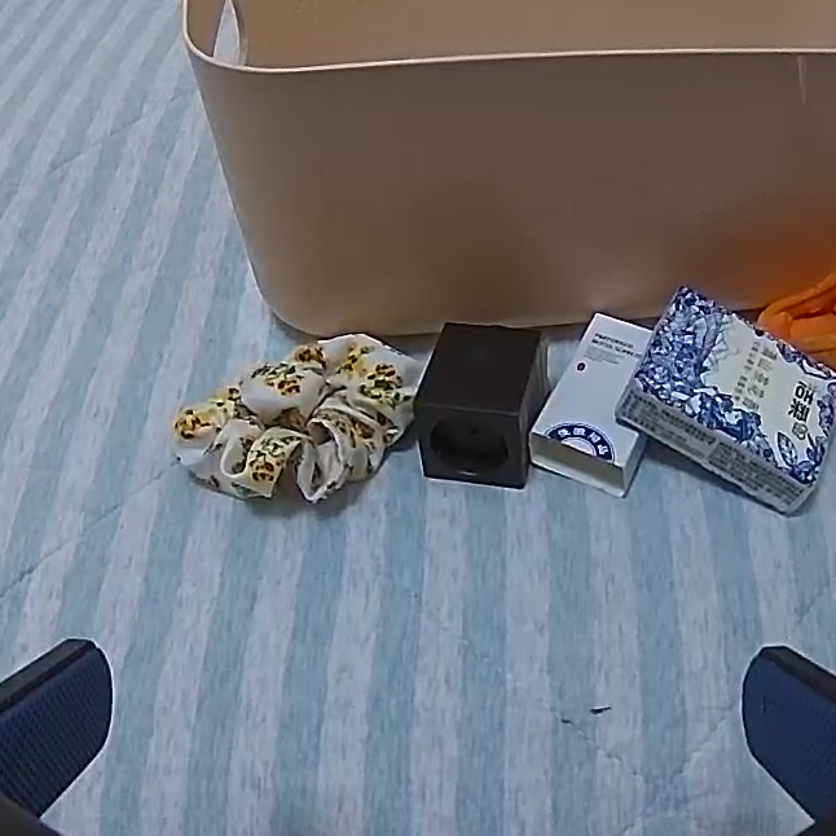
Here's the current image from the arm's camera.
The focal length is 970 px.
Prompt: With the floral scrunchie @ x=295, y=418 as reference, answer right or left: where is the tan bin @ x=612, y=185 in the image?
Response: right

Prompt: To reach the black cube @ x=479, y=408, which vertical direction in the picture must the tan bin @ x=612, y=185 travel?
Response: down

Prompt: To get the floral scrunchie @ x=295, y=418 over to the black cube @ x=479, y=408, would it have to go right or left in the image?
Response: right

